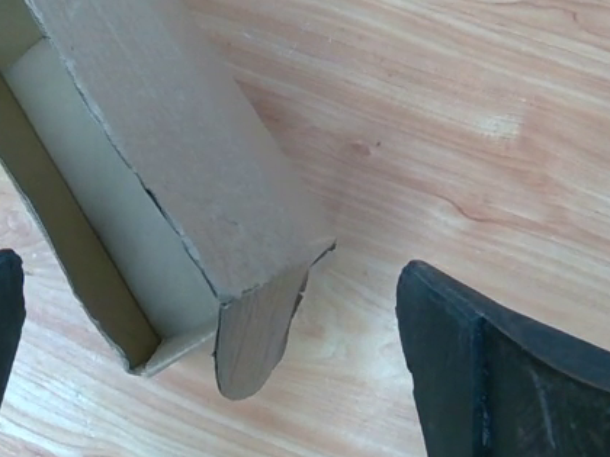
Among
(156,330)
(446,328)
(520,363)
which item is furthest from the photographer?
(156,330)

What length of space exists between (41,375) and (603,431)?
281mm

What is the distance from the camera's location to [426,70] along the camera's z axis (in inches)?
12.21

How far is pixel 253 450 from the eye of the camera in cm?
29.3

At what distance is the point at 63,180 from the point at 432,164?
0.592 ft

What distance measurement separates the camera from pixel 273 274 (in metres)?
0.135

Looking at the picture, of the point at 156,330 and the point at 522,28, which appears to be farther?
the point at 522,28

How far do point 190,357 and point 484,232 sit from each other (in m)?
0.150

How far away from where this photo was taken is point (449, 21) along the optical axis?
31.3cm

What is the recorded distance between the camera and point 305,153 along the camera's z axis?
1.004ft

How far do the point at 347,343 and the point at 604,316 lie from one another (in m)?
0.116

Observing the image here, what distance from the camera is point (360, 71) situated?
1.017 ft

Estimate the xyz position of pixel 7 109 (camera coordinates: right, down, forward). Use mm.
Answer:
(-146, -58, 289)

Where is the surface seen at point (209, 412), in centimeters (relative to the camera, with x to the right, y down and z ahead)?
(-4.5, 8.6, 29.5)

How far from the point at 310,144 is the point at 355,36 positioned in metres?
0.059

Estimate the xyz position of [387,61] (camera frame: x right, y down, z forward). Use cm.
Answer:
(4.0, -8.3, 31.1)

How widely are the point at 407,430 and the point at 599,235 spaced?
0.126 m

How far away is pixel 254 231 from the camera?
137 mm

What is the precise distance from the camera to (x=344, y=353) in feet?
0.977

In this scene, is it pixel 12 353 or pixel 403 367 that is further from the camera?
pixel 403 367

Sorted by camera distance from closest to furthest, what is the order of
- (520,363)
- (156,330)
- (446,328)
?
(520,363) → (446,328) → (156,330)

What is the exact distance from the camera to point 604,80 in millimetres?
311

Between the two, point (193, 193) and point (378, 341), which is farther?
point (378, 341)
